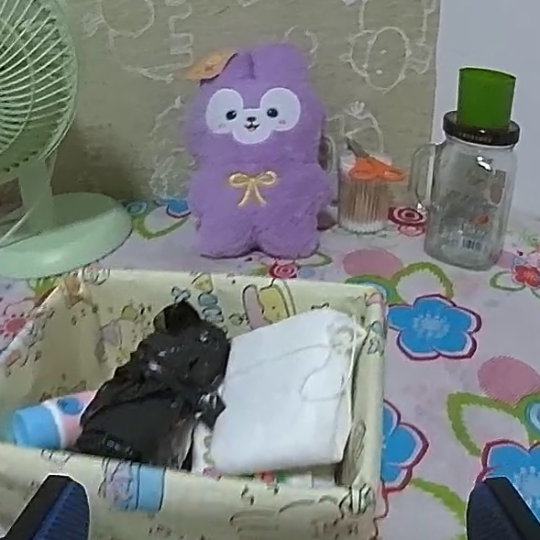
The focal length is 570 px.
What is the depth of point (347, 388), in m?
0.273
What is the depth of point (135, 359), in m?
0.288
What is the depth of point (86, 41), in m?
0.556
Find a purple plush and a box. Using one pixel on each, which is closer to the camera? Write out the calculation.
Purple plush: at (258, 187), depth ~ 51.0 cm
Box: at (292, 539), depth ~ 22.5 cm
Depths: 22.5 < 51.0
Closer: box
